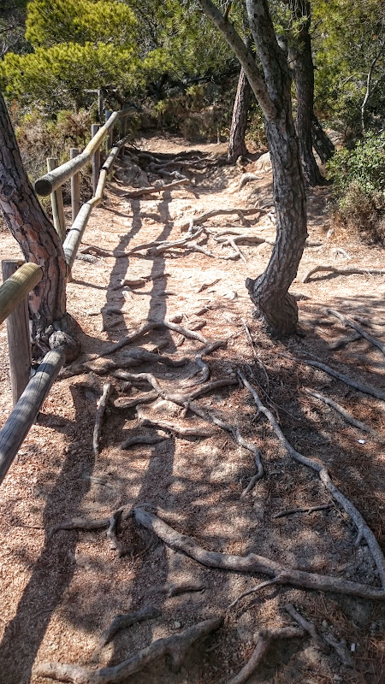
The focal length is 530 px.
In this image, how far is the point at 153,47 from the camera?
14062 mm

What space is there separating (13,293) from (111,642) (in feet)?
5.93

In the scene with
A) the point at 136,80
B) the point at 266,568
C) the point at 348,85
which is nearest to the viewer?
the point at 266,568

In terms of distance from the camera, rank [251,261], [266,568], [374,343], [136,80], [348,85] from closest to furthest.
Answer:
[266,568], [374,343], [251,261], [348,85], [136,80]

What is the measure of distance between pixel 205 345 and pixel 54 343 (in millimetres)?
1239

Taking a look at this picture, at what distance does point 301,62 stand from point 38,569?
8542 millimetres

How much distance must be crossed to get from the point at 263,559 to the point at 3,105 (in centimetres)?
324

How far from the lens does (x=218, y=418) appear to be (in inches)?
143

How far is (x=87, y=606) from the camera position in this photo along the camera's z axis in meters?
2.50

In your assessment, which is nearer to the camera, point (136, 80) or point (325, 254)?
point (325, 254)

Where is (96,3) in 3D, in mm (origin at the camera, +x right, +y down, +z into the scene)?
(-2491, -8759, 13609)

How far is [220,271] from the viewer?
634 centimetres

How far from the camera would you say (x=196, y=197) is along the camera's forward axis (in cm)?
995

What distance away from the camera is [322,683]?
7.02 ft

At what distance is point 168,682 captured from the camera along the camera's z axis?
2.19 m

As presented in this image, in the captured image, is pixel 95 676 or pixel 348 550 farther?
pixel 348 550

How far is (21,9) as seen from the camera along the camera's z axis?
19.7 meters

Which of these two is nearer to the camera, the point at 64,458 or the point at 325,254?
the point at 64,458

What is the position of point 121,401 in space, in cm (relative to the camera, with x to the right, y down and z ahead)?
(-52, 44, 388)

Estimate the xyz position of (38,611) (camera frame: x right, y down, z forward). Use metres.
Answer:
(-0.73, 1.27, 2.48)

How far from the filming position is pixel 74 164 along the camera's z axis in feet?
18.3

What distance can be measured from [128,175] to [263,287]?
22.9 feet

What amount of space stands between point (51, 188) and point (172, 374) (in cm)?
193
